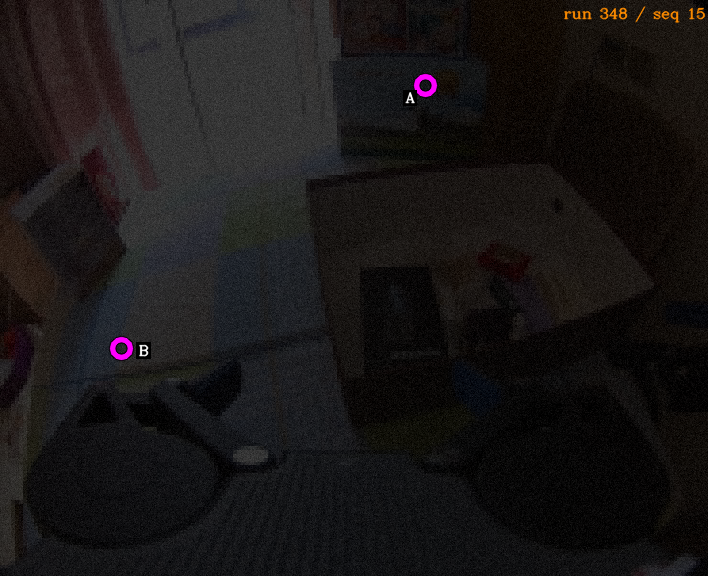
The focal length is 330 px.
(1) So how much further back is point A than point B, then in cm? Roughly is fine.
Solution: 11
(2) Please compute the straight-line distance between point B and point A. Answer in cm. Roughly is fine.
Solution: 59
